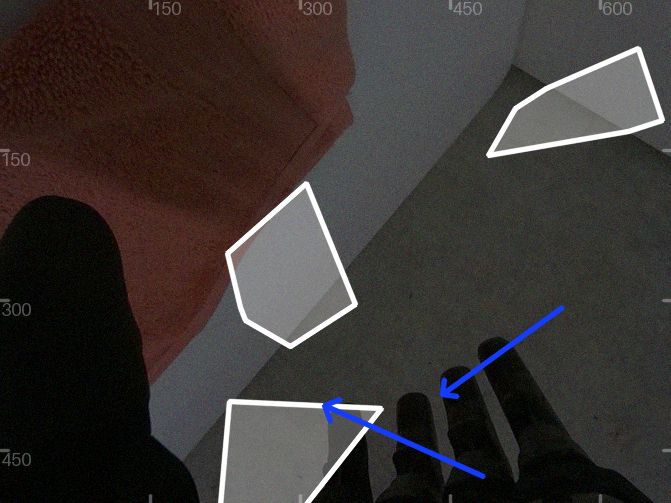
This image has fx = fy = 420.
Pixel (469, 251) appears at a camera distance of 603 millimetres.
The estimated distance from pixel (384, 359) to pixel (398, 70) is 402 millimetres.
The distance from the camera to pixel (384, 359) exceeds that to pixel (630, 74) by 144 millimetres.
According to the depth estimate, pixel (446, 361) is 590 millimetres from the camera.
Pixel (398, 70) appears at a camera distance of 367 millimetres.
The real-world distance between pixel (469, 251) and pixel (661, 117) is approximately 273 millimetres.
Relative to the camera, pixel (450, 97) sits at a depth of 499 millimetres.
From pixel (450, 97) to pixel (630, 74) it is 198 millimetres.
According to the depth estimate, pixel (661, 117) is 493 millimetres from the camera.
